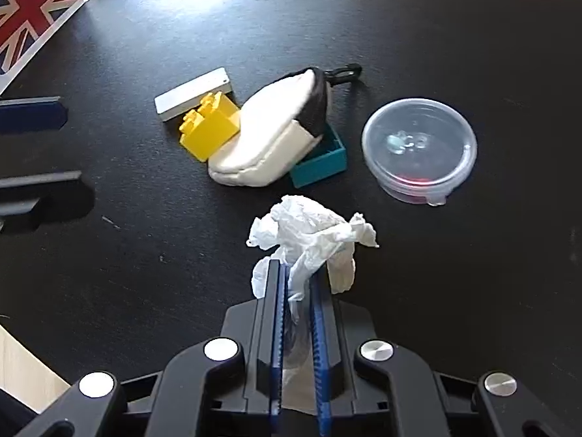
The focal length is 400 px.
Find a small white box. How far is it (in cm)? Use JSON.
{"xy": [179, 100], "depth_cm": 27.7}
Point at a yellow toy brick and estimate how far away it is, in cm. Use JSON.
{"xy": [208, 126], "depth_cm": 22.5}
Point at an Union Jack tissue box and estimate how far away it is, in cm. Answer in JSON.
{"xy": [16, 12], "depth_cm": 38.9}
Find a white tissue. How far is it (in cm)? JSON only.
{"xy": [317, 224], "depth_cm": 14.0}
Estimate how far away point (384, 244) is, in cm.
19.9
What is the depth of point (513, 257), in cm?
18.0
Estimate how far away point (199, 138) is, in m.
0.23
